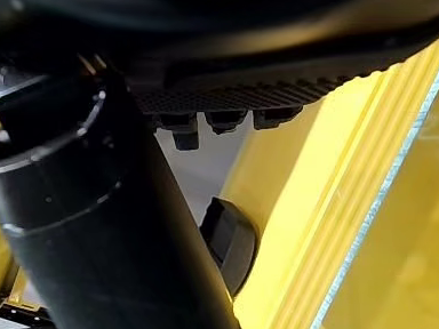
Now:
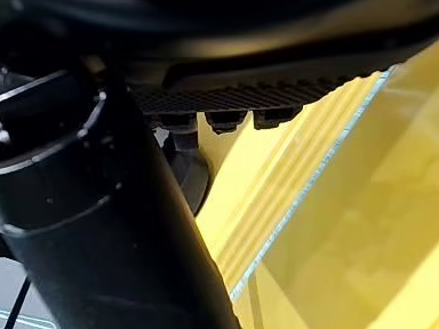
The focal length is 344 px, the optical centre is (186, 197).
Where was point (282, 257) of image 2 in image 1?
[344, 319]
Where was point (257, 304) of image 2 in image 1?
out of view
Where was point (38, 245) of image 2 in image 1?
on the gripper
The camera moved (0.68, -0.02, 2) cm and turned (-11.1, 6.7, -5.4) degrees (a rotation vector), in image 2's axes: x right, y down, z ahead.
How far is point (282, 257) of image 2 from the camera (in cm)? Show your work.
Match in image 1: (344, 319)
Lens distortion: small
Without the rotation = (344, 319) rotated by (11.1, -6.7, 5.4) degrees = (283, 256)
Shift in x = 283 - 282 = 1 px, too small to triangulate
Estimated depth ≈ 82.6 cm
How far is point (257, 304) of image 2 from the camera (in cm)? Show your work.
Match in image 1: out of view, so can't triangulate
Estimated depth ≈ 84.3 cm
